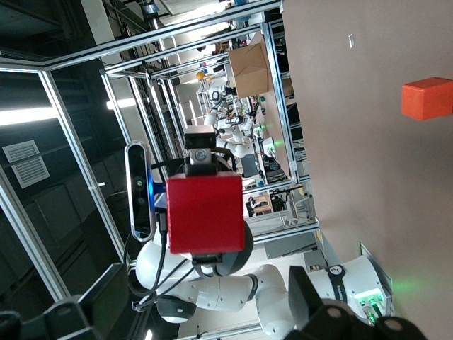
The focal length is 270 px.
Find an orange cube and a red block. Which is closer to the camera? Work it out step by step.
Orange cube: pixel (428, 98), depth: about 39.9 cm
Red block: pixel (205, 213), depth: about 23.5 cm
Comparison: 23.5 < 39.9
Closer to the camera: red block
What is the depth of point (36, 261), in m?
1.000
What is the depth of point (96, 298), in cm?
11.6
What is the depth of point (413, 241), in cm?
60.4
